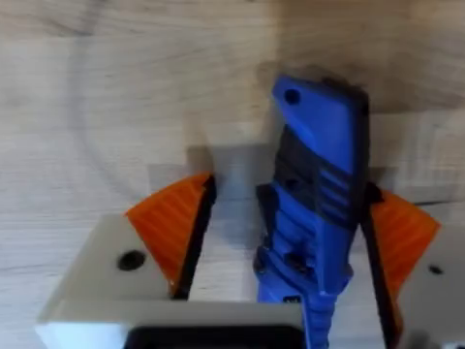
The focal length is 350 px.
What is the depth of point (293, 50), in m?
0.167
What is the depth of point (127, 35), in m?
0.161
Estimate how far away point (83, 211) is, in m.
0.200
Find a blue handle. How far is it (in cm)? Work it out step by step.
Location: (310, 199)
Edge pixels: (261, 205), (359, 220)
Size in the image = √((359 − 261)² + (220 − 205)²) = 99 px
Physical size ≈ 5.3 cm
Distance from the camera = focal length × physical size ÷ size in the image = 350 × 5.3 ÷ 99 = 18.7 cm
